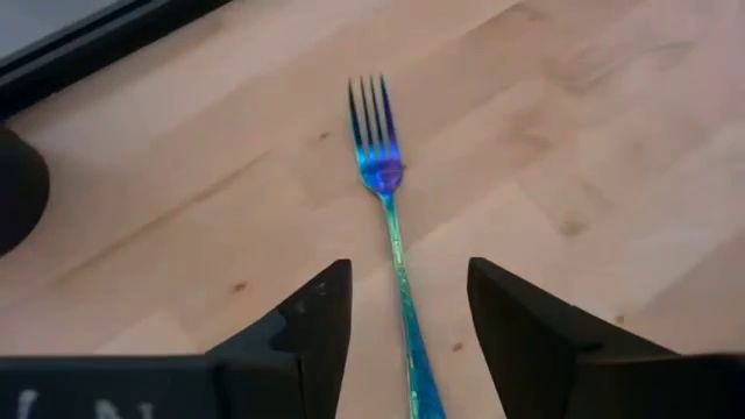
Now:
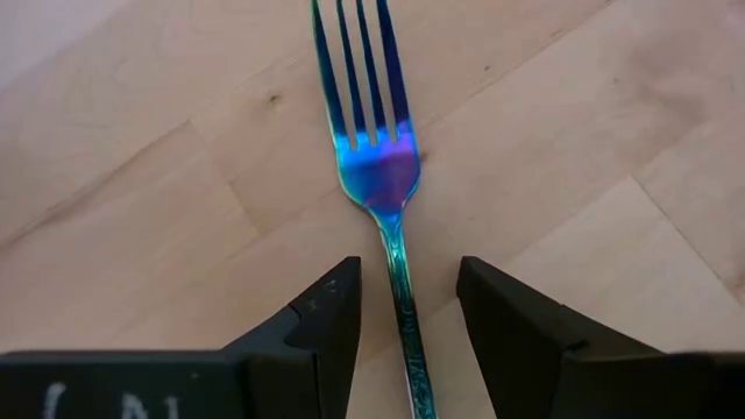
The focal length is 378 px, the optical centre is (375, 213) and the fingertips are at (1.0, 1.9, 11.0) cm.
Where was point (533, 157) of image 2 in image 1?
[463, 167]
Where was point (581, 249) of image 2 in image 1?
[486, 216]
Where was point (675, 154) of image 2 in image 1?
[536, 166]
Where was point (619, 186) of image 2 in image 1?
[506, 183]
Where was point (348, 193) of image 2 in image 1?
[364, 183]
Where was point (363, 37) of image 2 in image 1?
[375, 105]
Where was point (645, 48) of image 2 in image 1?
[520, 113]
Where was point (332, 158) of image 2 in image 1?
[356, 166]
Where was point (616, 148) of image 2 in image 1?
[505, 163]
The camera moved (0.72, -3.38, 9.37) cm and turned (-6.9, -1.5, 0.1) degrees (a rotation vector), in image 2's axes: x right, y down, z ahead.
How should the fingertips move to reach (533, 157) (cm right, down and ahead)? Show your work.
Same point in image 1: (463, 167)
Lens distortion: small
Without the rotation = (463, 167) rotated by (6.9, 1.5, -0.1) degrees = (475, 119)
Parallax in x = 475 - 533 = -58 px
Pixels from centre = 475 - 375 = 100 px
Depth = (focal length * move right - pixels from centre * move ahead) / parallax = (378 * 0.72 - 100 * 9.37) / (-58) = (272.16 - 937) / (-58) = -664.84 / (-58) = 11.5 cm
Right of the camera = (x - centre x) * depth / focal length = (533 - 375) * 11.5 / 378 = 4.8 cm
Down from the camera = (y - centre y) * depth / focal length = (157 - 213) * 11.5 / 378 = -1.7 cm
Offset = (right, down, depth) - fingertips = (4.8, -1.7, 11.5) - (1.0, 1.9, 11.0) = (3.8, -3.6, 0.5) cm
Between the fingers? no
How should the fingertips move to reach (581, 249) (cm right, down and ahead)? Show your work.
Same point in image 1: (486, 216)
Lens distortion: small
Without the rotation = (486, 216) rotated by (6.9, 1.5, -0.1) degrees = (498, 170)
Parallax in x = 498 - 581 = -83 px
Pixels from centre = 498 - 375 = 123 px
Depth = (focal length * move right - pixels from centre * move ahead) / parallax = (378 * 0.72 - 123 * 9.37) / (-83) = (272.16 - 1152.51) / (-83) = -880.35 / (-83) = 10.6 cm
Right of the camera = (x - centre x) * depth / focal length = (581 - 375) * 10.6 / 378 = 5.8 cm
Down from the camera = (y - centre y) * depth / focal length = (249 - 213) * 10.6 / 378 = 1.0 cm
Offset = (right, down, depth) - fingertips = (5.8, 1.0, 10.6) - (1.0, 1.9, 11.0) = (4.8, -0.9, -0.4) cm
Between the fingers? maybe
